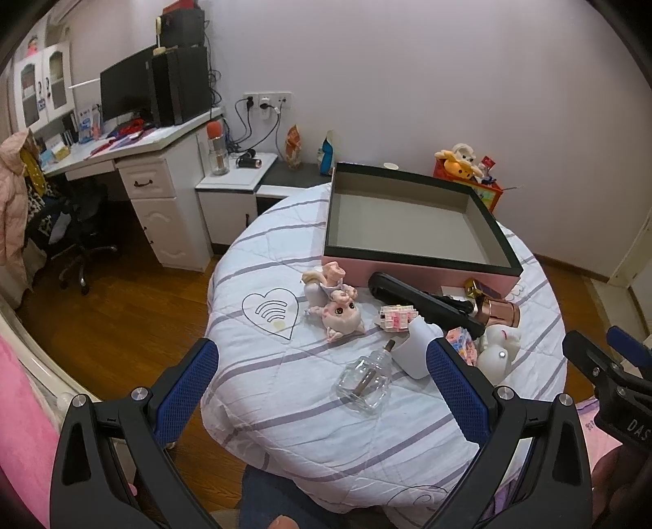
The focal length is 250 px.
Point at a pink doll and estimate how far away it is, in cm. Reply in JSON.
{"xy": [340, 316], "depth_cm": 24.7}
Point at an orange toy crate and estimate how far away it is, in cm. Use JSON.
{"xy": [490, 193], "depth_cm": 97.4}
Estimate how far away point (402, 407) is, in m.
0.207
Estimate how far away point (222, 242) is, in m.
1.269
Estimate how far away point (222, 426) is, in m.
0.222
